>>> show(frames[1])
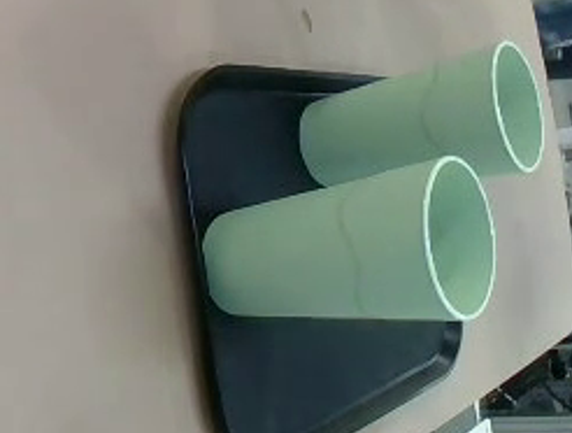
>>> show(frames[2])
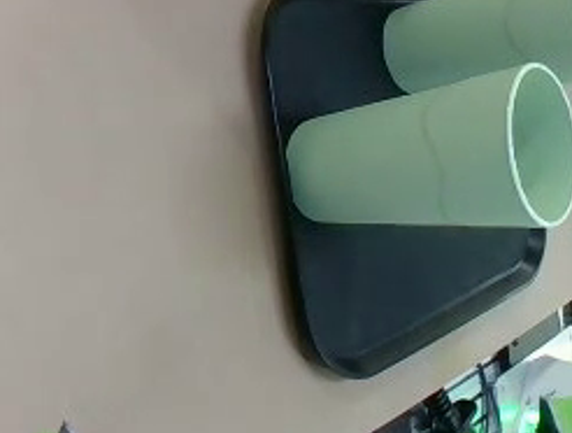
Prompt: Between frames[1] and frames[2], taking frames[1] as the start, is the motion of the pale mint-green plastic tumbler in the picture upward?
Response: yes

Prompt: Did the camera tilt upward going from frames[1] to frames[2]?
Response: no

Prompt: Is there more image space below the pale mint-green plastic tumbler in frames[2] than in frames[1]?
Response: yes

